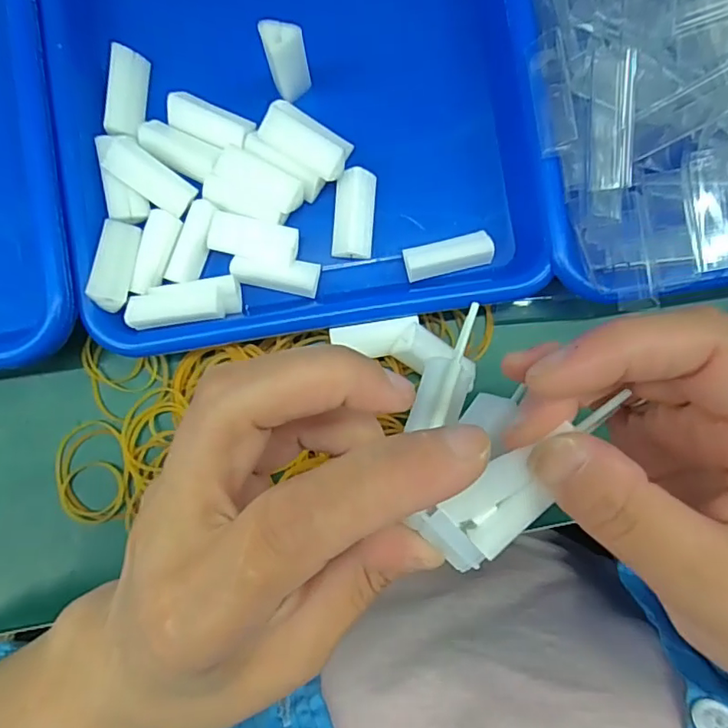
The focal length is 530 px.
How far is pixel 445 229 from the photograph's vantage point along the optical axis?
0.967 feet

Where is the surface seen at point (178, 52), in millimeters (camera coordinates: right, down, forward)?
(-106, -178, 306)

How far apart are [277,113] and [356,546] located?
219 mm

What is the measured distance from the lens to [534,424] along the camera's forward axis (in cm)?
14.5

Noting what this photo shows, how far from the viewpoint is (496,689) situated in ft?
0.645

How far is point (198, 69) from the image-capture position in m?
0.307

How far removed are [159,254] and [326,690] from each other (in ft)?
0.722

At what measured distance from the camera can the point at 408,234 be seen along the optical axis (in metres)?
0.292

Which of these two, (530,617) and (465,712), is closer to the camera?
(465,712)

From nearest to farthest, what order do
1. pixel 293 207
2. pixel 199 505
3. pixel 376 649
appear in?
pixel 199 505, pixel 376 649, pixel 293 207

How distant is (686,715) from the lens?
0.181 m

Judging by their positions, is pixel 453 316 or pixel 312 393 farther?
pixel 453 316

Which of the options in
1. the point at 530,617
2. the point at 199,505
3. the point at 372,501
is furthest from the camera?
the point at 530,617

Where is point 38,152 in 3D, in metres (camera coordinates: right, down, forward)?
(-0.163, -0.105, 0.267)

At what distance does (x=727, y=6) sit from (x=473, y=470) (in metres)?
0.250

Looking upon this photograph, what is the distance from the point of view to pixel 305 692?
20.0 cm

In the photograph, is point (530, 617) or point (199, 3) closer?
point (530, 617)

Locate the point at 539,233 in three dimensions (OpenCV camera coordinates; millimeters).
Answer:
(88, -66, 269)

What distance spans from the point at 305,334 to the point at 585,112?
17.6cm

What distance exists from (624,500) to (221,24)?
0.333 meters

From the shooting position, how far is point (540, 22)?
10.41 inches

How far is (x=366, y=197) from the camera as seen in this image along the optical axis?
28.4 cm
